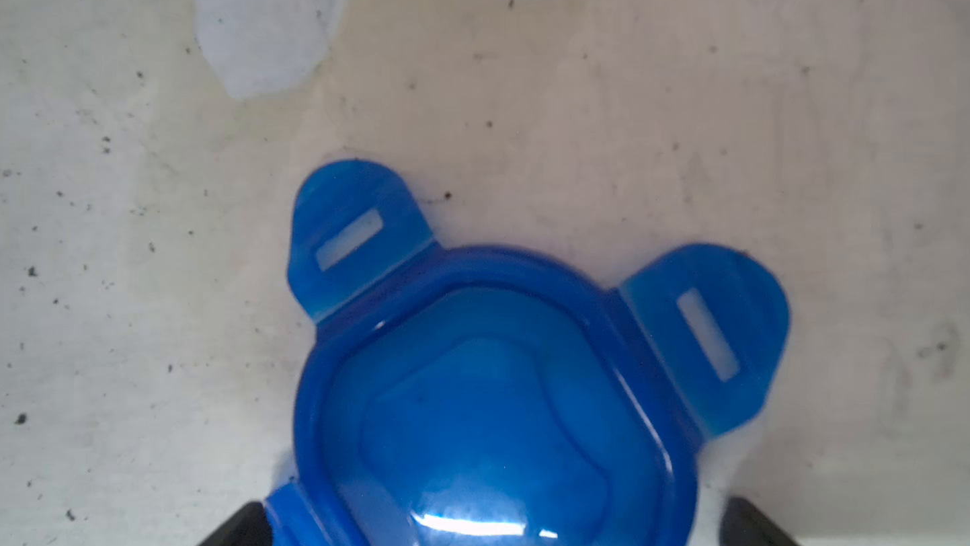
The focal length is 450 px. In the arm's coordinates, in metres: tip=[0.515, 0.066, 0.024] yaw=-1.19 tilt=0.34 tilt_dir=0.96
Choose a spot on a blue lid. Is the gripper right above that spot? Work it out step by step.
Blue lid: at (515, 401)
Where the gripper would land: (500, 496)
Error right in the image ≈ 0.002 m
Error up in the image ≈ 0.021 m
Image right, in the arm's axes = (cos(yaw), sin(yaw)) = (cos(-1.19), sin(-1.19)) = (0.372, -0.928)
Image up, in the arm's axes = (-sin(yaw), cos(yaw)) = (0.928, 0.372)
Move = error right × image right + error up × image up = 0.002 × (0.372, -0.928) + 0.021 × (0.928, 0.372) = (0.020, 0.006) m
New position = tip + move = (0.515, 0.066) + (0.020, 0.006) = (0.535, 0.072) m
Length of the move = √(0.020² + 0.006²) = 0.021 m
Lined up (within 0.02 m)? 0.021 ≥ 0.02, so no
